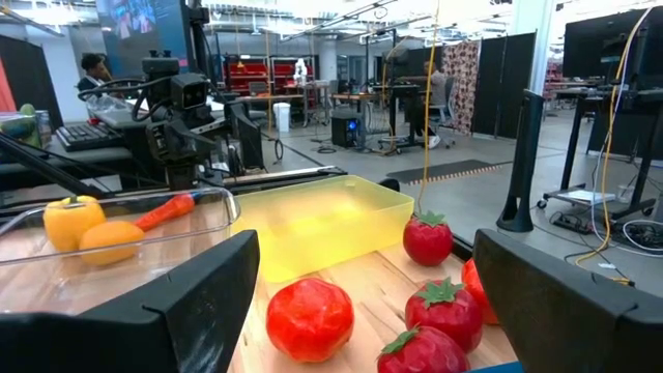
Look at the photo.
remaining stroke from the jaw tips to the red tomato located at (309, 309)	13.4 centimetres
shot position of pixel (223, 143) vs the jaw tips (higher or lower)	Higher
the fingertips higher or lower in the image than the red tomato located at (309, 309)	Higher
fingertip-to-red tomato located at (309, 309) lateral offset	Left by 3.3 centimetres
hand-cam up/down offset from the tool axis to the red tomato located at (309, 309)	Down by 14.0 centimetres
